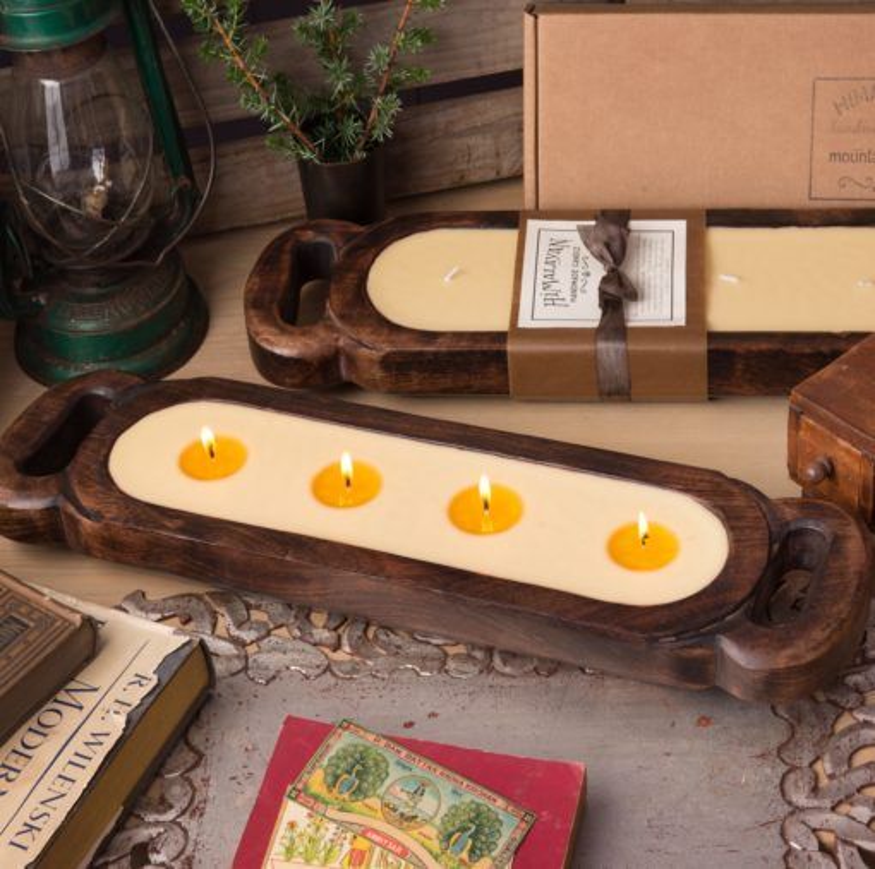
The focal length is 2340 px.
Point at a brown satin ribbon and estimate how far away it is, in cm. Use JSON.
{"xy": [611, 302], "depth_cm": 146.2}
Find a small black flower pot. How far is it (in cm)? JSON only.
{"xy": [345, 189], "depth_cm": 157.0}
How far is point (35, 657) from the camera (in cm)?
124.7
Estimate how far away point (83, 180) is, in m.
1.48
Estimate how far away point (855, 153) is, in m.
1.53
